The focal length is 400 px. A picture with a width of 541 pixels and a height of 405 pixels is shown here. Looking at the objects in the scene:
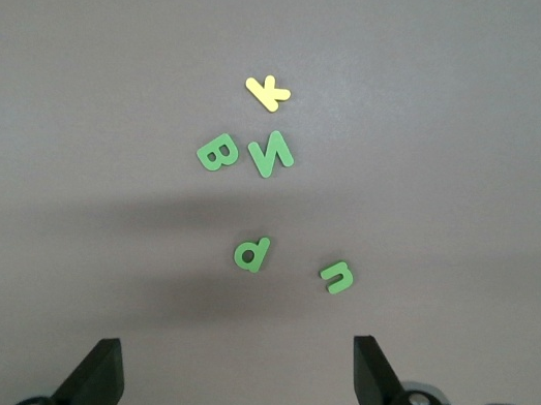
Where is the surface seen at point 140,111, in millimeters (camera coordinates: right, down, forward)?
(-108, -76, 328)

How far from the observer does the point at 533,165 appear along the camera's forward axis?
33.8 centimetres

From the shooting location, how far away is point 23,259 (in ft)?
1.13

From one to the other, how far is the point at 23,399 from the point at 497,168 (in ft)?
1.53

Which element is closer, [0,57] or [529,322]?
[0,57]

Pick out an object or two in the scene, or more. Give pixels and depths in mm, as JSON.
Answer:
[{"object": "green letters", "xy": [261, 252], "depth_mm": 339}]

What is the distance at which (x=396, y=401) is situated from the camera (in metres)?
0.11

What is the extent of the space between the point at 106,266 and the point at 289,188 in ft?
0.57

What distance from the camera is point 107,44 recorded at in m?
0.32

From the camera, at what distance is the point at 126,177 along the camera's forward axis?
0.34 m

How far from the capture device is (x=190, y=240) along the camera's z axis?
13.51 inches

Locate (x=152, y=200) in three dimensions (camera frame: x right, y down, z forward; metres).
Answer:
(-0.100, -0.001, 0.338)

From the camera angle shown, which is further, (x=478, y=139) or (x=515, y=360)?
(x=515, y=360)

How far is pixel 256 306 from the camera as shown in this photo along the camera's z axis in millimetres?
352

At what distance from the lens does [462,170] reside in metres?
0.34

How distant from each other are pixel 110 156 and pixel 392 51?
249 mm

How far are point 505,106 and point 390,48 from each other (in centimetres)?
10.8
